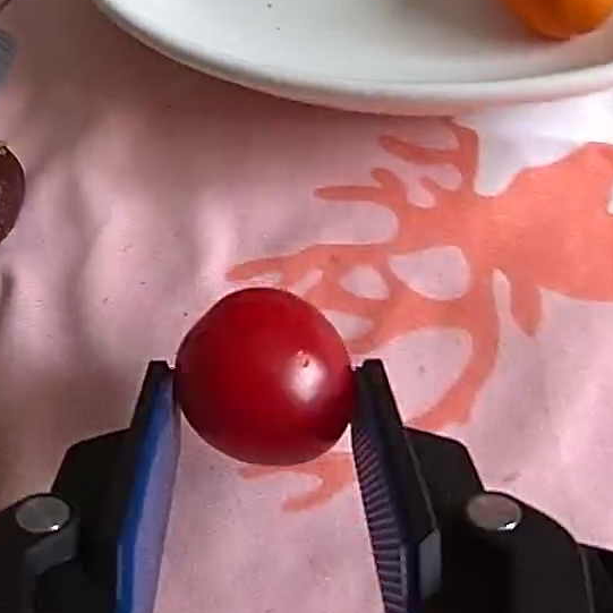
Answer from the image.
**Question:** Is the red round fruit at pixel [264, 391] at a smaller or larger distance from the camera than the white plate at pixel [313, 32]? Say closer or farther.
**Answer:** closer

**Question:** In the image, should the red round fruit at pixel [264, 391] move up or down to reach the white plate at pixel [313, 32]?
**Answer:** up

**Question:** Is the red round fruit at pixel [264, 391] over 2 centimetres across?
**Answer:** Yes.

